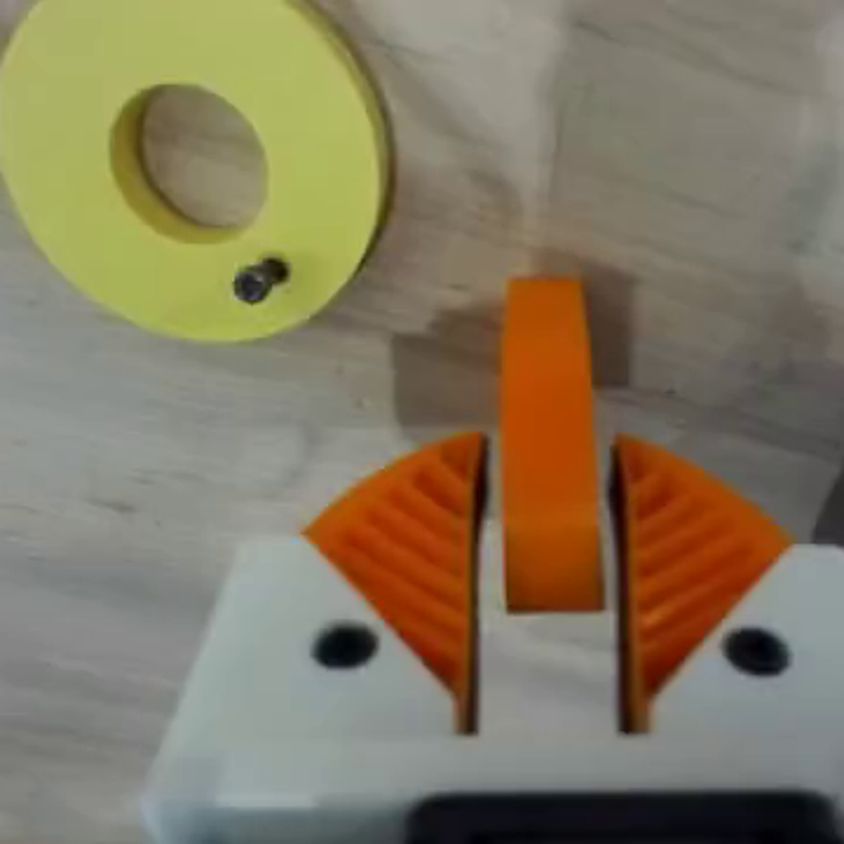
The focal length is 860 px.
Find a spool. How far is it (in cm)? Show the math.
Location: (221, 284)
Opposite edges: (3, 171), (388, 171)
Size in the image = 388 - 3 = 385 px
Physical size: about 9.1 cm
Depth = focal length * physical size / size in the image = 860 * 9.1 / 385 = 20.3 cm
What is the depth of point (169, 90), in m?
0.206
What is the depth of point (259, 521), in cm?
26.7
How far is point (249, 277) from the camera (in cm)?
19.9
